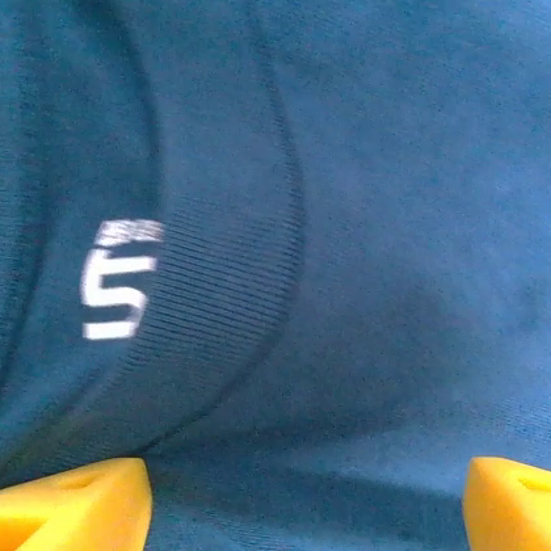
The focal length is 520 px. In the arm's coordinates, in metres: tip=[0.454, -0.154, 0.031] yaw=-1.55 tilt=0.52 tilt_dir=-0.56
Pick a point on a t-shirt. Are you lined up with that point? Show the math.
T-shirt: pixel (341, 138)
Spot straight below the gripper: (289, 467)
Offset right in the image: about 0.009 m
Offset up in the image: about 0.065 m
Image right, in the arm's axes = (cos(yaw), sin(yaw)) = (cos(-1.55), sin(-1.55)) = (0.021, -1.000)
Image up, in the arm's axes = (-sin(yaw), cos(yaw)) = (1.000, 0.021)
Move = offset right * image right + offset up * image up = 0.009 * (0.021, -1.000) + 0.065 * (1.000, 0.021) = (0.065, -0.008) m
New position = tip + move = (0.454, -0.154) + (0.065, -0.008) = (0.519, -0.162) m
Length of the move = sqrt(0.065^2 + (-0.008)^2) = 0.065 m
Lined up (within 0.02 m)? 0.065 >= 0.02, so no
